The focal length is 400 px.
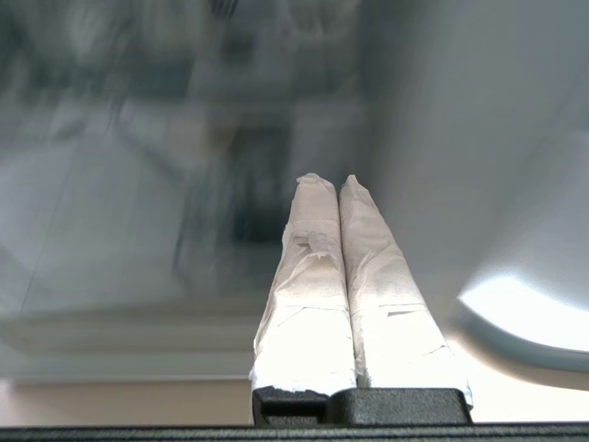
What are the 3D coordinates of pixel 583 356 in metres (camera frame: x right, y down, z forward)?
(0.251, 0.118, 0.337)

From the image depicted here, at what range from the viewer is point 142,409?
0.346 meters

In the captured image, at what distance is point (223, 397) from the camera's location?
13.44 inches

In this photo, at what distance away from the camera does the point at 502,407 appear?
344 mm

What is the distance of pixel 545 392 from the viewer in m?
0.351

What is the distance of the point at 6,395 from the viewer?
356 millimetres

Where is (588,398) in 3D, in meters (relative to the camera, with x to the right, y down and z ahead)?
(0.264, 0.159, 0.348)

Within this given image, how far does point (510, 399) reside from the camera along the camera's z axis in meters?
0.348

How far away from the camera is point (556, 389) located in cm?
35.2

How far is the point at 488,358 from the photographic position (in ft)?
1.208

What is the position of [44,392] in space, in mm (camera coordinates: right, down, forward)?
(-224, 154, 356)

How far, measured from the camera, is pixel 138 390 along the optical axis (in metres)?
0.357
